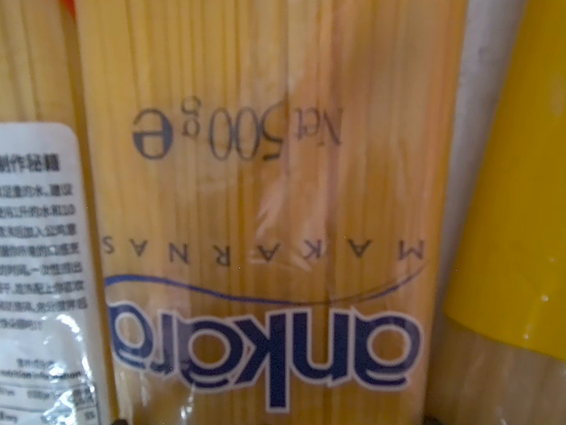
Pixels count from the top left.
Question: Tell me the distance from the viewpoint to the spot at pixel (475, 256).
Answer: Looks like 8.7 centimetres.

Question: what is distance between the spot at pixel (475, 256) and the spot at pixel (256, 111)
Answer: 6.1 centimetres or so.

Question: Say the depth of the spot at pixel (466, 335).
Answer: Somewhere near 8.8 centimetres.

Question: Would you say the spot at pixel (256, 111) sits under 20 centimetres away from the camera? Reply YES or NO.
Answer: YES.

Question: Guess how far the spot at pixel (294, 151) is from the lens.
Answer: About 7.1 centimetres.

Question: What's the 3D distance the spot at pixel (203, 119) to the spot at pixel (161, 312)?
Answer: Somewhere around 4.1 centimetres.

